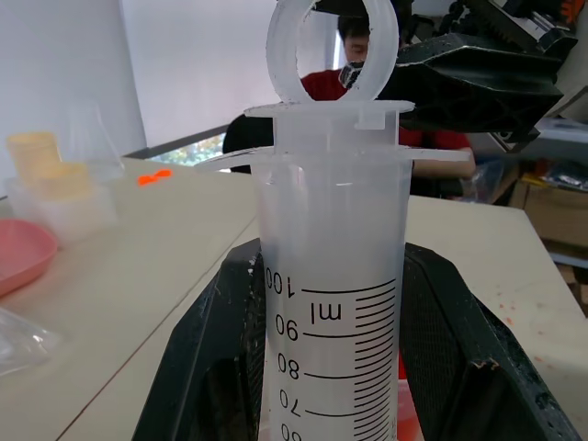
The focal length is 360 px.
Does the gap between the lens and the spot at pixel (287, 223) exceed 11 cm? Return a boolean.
False
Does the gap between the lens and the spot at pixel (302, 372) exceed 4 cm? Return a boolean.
True
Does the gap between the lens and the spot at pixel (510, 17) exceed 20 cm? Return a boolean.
False
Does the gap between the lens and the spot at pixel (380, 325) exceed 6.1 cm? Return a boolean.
True
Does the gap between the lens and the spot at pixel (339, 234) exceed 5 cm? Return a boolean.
True
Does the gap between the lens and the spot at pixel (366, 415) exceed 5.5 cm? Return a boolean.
True
